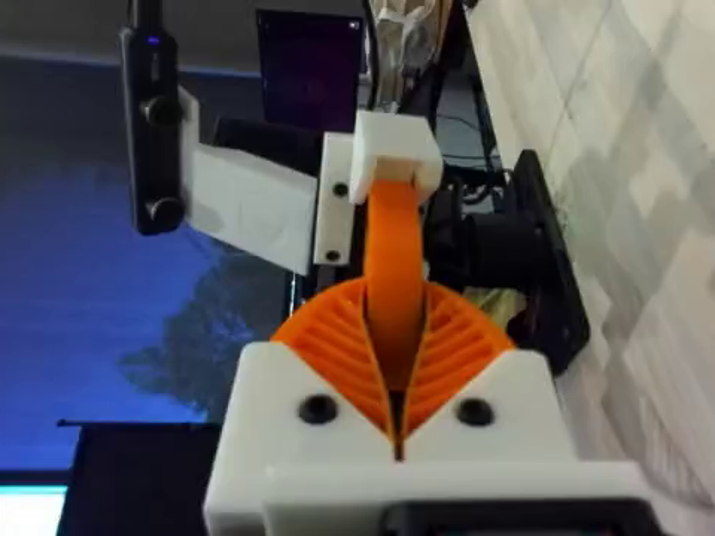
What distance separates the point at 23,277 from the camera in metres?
2.448

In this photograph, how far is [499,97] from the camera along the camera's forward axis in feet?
1.973

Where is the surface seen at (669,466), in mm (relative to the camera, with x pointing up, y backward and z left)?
(-107, -285, -167)

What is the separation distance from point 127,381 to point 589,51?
2242 millimetres

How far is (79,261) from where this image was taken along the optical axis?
2.522 meters

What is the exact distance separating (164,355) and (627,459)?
223.7 centimetres

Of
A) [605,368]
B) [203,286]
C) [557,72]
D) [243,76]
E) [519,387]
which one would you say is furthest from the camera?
[243,76]

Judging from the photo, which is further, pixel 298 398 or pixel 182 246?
pixel 182 246

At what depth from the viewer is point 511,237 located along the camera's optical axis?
43.3 cm

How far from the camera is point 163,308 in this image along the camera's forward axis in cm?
243.6

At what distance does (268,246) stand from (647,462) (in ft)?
0.825

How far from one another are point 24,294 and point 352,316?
2651 mm

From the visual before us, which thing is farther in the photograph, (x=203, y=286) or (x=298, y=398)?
(x=203, y=286)

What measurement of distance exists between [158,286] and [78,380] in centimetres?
50.0

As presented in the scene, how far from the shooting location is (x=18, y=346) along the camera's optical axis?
89.72 inches

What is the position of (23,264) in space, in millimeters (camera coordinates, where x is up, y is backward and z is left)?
(17, -2484, 1477)

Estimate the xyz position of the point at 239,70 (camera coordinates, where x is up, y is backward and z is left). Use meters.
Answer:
(1.152, -3.194, 0.687)

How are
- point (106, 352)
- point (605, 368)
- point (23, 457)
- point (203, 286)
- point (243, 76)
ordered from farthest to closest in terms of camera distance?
point (243, 76) > point (203, 286) > point (106, 352) > point (23, 457) > point (605, 368)

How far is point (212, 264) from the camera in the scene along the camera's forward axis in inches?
101.71

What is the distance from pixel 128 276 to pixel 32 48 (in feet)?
5.557

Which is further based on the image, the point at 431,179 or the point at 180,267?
the point at 180,267

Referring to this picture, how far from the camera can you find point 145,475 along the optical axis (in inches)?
62.57

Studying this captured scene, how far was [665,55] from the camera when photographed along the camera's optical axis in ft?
1.001
